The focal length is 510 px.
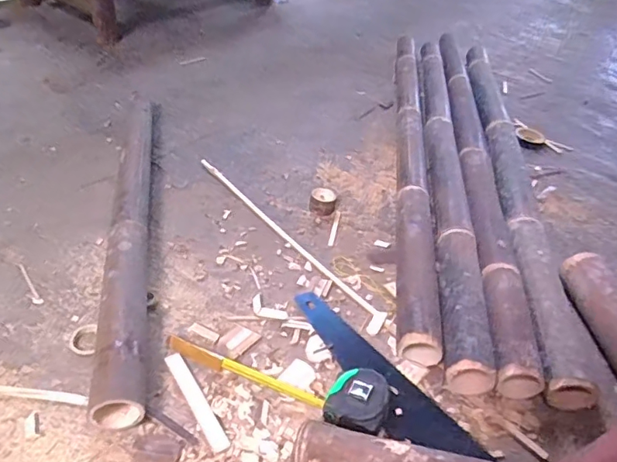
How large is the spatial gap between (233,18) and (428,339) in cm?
156.6

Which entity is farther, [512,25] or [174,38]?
[512,25]

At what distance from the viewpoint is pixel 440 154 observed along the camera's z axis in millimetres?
1195

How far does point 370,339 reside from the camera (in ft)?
2.67

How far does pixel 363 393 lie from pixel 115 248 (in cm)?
43.9

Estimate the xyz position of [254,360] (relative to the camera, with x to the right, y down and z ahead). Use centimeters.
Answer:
(-7.8, 18.9, 74.6)

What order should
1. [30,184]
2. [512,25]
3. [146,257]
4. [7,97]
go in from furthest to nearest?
[512,25] > [7,97] > [30,184] > [146,257]

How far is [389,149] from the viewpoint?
1266 mm

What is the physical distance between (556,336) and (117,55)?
1423 mm

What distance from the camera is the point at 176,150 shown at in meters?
1.19

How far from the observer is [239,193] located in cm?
107.8

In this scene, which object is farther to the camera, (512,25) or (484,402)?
(512,25)

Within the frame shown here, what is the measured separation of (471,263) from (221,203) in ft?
1.64

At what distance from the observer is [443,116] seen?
1295 millimetres

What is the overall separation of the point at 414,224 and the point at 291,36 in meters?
1.16

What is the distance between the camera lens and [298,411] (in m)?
0.69

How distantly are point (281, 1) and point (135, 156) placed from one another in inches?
54.35

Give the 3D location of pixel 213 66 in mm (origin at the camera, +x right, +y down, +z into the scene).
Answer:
(-287, -499, 1554)

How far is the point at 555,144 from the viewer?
1.43 metres

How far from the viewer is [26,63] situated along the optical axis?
144.6 cm

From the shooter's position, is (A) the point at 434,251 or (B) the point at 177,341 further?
(A) the point at 434,251

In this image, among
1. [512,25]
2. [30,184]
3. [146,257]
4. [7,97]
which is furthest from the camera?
[512,25]

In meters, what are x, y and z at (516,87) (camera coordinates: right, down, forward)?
(0.711, -0.489, 1.753)
